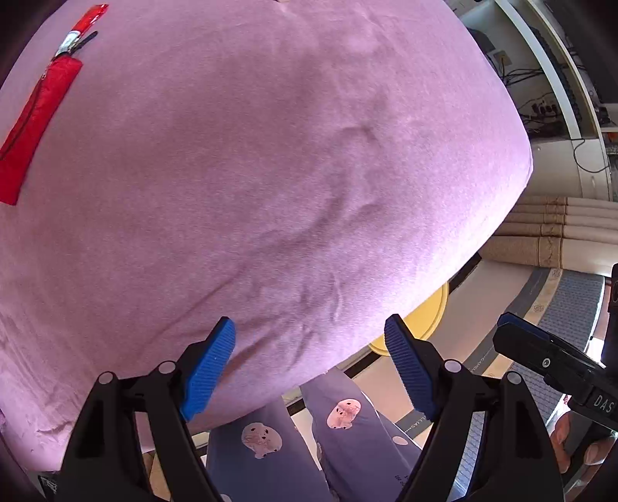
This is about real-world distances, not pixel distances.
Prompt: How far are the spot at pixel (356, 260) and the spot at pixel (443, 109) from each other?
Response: 8.3 inches

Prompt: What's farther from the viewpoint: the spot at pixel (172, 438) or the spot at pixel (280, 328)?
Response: the spot at pixel (280, 328)

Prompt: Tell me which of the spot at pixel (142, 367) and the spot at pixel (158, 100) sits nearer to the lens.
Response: the spot at pixel (158, 100)

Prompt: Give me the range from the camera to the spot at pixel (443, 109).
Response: 8.0 inches

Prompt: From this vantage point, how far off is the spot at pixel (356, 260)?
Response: 8.0 inches

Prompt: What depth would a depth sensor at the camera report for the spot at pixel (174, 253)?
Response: 6.7 inches

